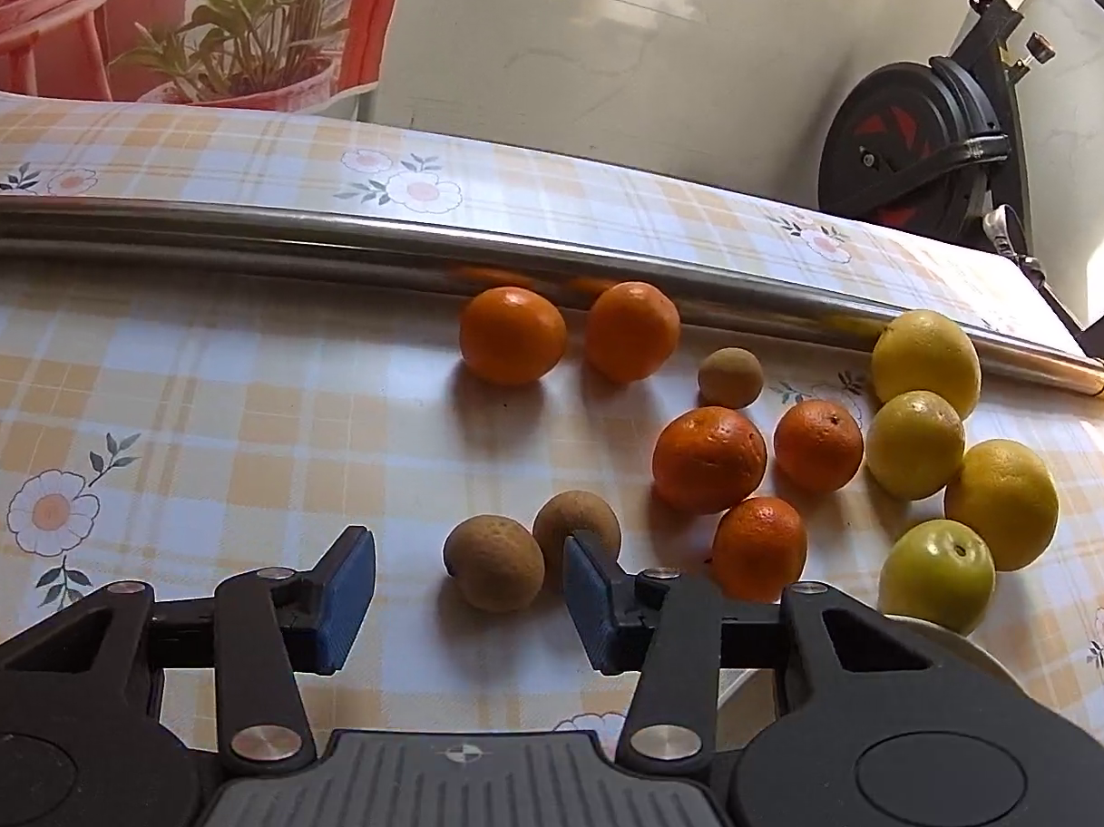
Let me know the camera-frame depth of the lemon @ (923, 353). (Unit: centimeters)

26.2 centimeters

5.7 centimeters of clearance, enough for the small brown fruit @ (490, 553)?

yep

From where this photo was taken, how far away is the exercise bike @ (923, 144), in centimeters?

99.6 centimeters

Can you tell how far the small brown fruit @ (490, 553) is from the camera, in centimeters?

17.8 centimeters

